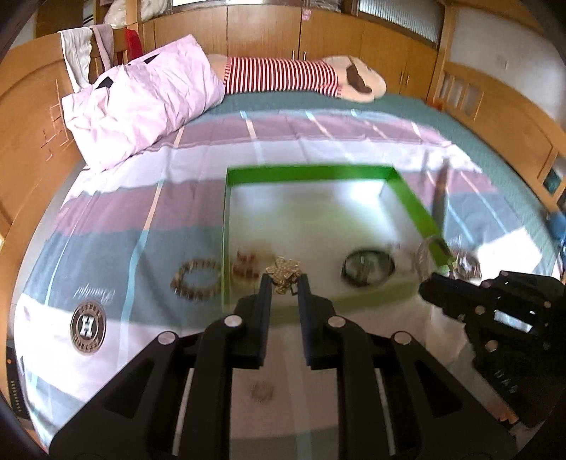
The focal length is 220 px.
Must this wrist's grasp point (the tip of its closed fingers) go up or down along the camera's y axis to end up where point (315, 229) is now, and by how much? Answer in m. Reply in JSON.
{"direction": "up", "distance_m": 0.028}

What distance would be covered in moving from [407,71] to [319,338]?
1.701 m

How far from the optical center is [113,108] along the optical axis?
396mm

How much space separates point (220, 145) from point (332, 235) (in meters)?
0.349

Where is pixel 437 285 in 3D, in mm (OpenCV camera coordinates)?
(104, 40, 115)

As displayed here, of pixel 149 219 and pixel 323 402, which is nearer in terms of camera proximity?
pixel 323 402

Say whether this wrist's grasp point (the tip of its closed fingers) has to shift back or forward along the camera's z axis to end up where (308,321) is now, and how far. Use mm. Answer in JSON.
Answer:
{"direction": "back", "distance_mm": 48}

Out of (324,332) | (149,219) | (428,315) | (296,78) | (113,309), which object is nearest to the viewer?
(324,332)

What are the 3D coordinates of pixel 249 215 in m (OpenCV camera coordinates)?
(-0.052, -0.015, 0.339)

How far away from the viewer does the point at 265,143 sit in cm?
50.2

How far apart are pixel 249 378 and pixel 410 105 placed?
1.430 m

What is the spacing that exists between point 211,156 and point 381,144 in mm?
465

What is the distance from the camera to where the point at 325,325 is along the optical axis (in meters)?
0.077

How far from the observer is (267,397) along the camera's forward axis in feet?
0.573

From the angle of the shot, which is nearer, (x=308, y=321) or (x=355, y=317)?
(x=308, y=321)

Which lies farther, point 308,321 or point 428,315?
point 428,315

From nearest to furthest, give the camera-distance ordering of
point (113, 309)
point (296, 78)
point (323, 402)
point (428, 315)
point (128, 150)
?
point (323, 402)
point (113, 309)
point (428, 315)
point (128, 150)
point (296, 78)

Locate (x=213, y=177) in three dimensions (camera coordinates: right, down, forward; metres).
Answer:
(-0.134, -0.092, 0.402)

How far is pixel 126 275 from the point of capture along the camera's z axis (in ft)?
0.820

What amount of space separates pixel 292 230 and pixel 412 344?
0.269 m

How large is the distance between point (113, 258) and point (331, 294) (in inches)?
13.00

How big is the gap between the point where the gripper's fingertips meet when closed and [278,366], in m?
0.137

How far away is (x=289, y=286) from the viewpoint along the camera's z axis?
12.5 centimetres

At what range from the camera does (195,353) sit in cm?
6.6

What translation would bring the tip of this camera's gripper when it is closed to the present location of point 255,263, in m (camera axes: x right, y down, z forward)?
(-0.032, 0.010, 0.121)

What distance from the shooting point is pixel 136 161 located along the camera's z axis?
1.442 feet

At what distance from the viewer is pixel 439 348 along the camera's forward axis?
0.663 ft
